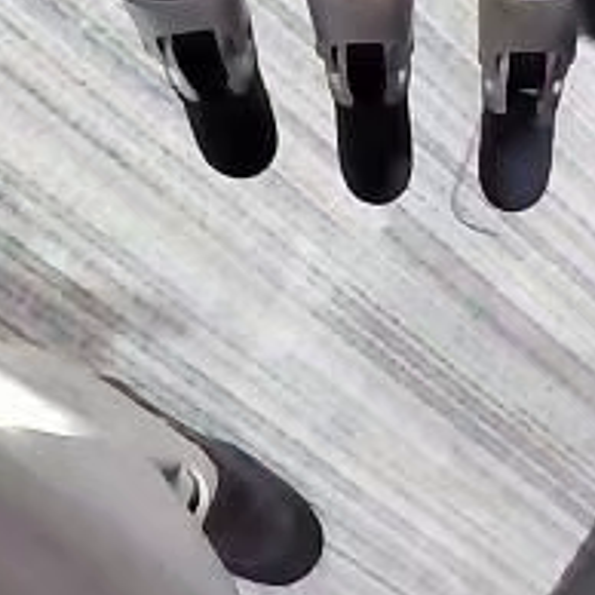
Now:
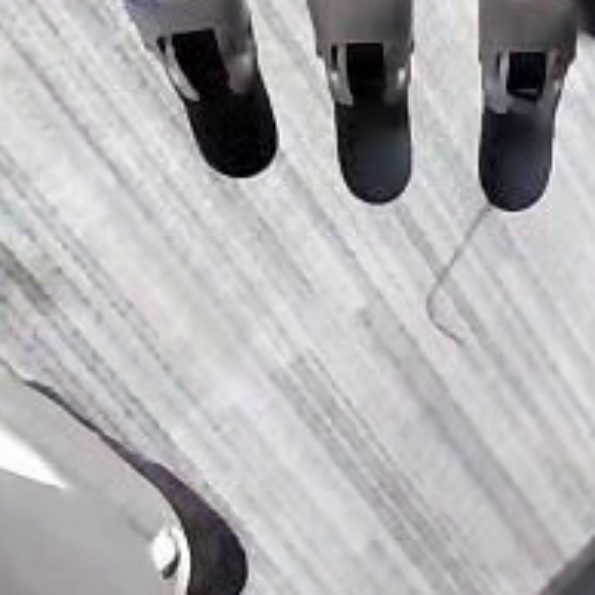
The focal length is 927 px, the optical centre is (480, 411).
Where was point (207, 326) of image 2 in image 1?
[241, 282]
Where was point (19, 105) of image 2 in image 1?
[10, 117]
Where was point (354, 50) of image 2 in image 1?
on the gripper
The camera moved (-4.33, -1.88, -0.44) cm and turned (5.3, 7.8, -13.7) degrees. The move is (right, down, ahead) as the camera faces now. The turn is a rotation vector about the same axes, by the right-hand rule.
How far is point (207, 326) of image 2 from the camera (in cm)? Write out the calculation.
Same point in image 1: (241, 282)
Lens distortion: small
Without the rotation = (241, 282) rotated by (-5.3, -7.8, 13.7) degrees = (135, 294)
Parallax in x = 135 − 207 = -72 px
Pixels from centre = 135 − 480 = -345 px
Depth = (focal length × move right − pixels from centre × move ahead) ÷ parallax = (927 × (-4.33) − (-345) × (-0.44)) ÷ (-72) = (-4013.91 − 151.8) ÷ (-72) = -4165.71 ÷ (-72) = 57.9 cm
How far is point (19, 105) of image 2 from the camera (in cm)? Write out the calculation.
Same point in image 1: (10, 117)
Lens distortion: small
Without the rotation = (10, 117) rotated by (-5.3, -7.8, 13.7) degrees = (-62, 68)
Parallax in x = -62 − 19 = -81 px
Pixels from centre = -62 − 480 = -542 px
Depth = (focal length × move right − pixels from centre × move ahead) ÷ parallax = (927 × (-4.33) − (-542) × (-0.44)) ÷ (-81) = (-4013.91 − 238.48) ÷ (-81) = -4252.39 ÷ (-81) = 52.5 cm
